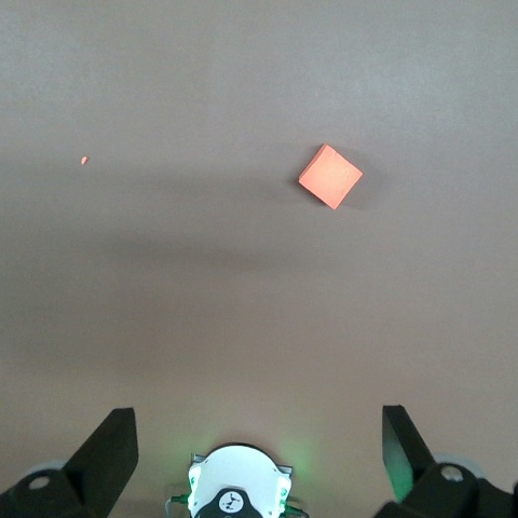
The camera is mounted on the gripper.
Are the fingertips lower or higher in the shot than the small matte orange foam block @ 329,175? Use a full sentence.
In the shot, the fingertips appear lower than the small matte orange foam block @ 329,175.
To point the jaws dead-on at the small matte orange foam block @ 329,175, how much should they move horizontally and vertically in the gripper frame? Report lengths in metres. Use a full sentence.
The sideways and vertical offset from the gripper's axis to the small matte orange foam block @ 329,175 is 0.072 metres right and 0.128 metres up.
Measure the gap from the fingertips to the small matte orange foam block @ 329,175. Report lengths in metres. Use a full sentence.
The small matte orange foam block @ 329,175 sits 0.448 metres from the gripper's fingertips.
